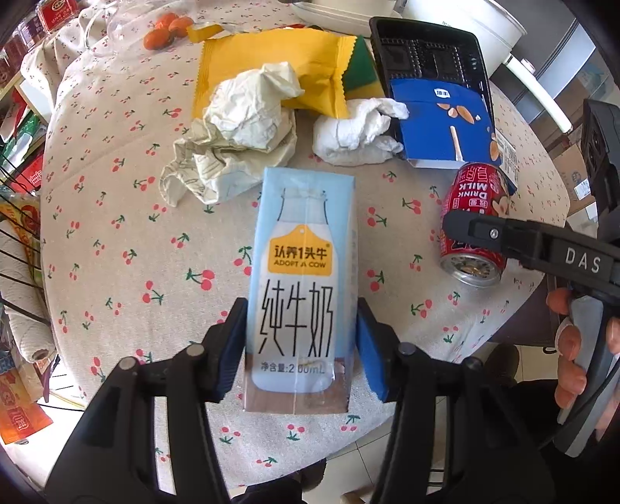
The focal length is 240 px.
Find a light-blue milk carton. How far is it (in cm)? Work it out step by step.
Location: (302, 308)
Edge pixels: (249, 288), (357, 295)
Size in pixels = √((357 - 249)² + (295 - 288)²) = 108 px
True size ≈ 4.6 cm
Distance from the camera = focal length · true size / size in pixels = 240 · 4.6 / 108 = 10.2 cm
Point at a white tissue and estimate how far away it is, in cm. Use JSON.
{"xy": [345, 142], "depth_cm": 13.9}
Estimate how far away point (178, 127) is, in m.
0.159
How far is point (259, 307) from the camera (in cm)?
9.5
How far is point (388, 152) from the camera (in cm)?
15.9
